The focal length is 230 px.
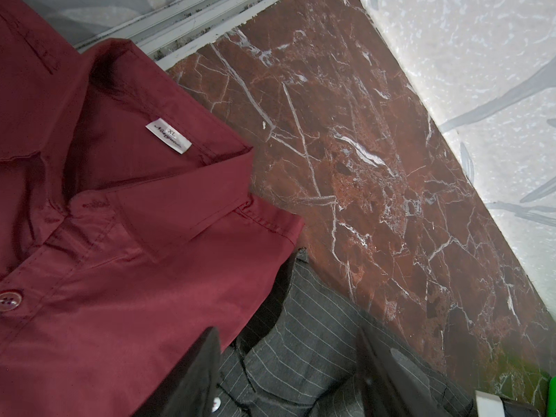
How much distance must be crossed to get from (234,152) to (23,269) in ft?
0.53

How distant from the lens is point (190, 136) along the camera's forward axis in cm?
21.6

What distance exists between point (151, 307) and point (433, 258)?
1.326 feet

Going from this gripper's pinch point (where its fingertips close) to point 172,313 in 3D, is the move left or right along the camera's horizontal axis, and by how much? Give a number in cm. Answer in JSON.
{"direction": "left", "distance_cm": 8.2}

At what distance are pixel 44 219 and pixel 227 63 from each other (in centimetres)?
21.2

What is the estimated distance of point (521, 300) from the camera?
0.49 meters

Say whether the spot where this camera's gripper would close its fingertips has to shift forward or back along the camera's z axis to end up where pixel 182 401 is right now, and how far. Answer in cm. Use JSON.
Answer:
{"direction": "back", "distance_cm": 2.9}

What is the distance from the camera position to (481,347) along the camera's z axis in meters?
0.40

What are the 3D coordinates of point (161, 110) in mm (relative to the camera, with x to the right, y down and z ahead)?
(-100, -79, 207)

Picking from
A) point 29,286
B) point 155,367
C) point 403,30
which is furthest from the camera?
point 403,30

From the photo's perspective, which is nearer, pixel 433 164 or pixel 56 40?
pixel 56 40

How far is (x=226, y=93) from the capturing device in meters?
0.26

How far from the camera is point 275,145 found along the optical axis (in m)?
0.28

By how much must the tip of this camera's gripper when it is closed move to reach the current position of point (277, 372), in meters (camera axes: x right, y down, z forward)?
(-0.004, 0.086, 0.115)

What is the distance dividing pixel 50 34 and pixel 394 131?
407mm

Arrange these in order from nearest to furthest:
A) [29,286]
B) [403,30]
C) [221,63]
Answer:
[29,286] < [221,63] < [403,30]

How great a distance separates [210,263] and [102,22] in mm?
262

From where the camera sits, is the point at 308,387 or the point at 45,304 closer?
the point at 45,304

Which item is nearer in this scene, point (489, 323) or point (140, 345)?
point (140, 345)

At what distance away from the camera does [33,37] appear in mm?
175

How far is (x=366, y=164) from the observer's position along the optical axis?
337 millimetres

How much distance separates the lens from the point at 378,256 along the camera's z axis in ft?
1.07

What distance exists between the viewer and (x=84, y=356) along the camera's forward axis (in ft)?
0.53

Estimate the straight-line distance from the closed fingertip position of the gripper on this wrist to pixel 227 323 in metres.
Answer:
0.11

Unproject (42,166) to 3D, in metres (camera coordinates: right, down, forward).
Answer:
(-0.151, -0.025, 0.158)

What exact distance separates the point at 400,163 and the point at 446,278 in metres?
0.20

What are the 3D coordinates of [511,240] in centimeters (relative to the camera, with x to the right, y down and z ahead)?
(54.1, 7.0, 51.6)
